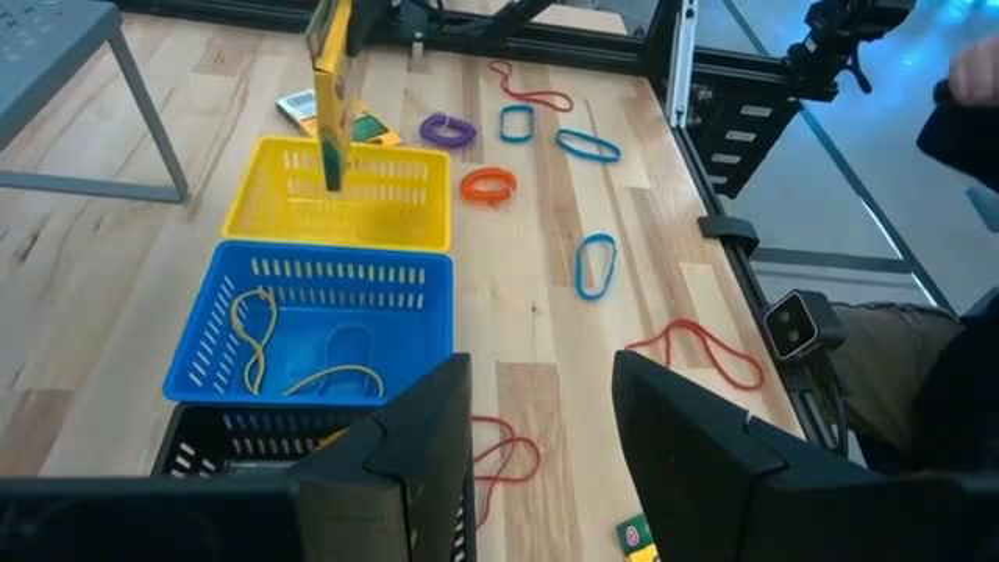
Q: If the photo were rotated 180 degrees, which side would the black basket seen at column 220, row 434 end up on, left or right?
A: right
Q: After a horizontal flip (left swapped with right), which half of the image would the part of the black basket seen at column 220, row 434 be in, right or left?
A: right
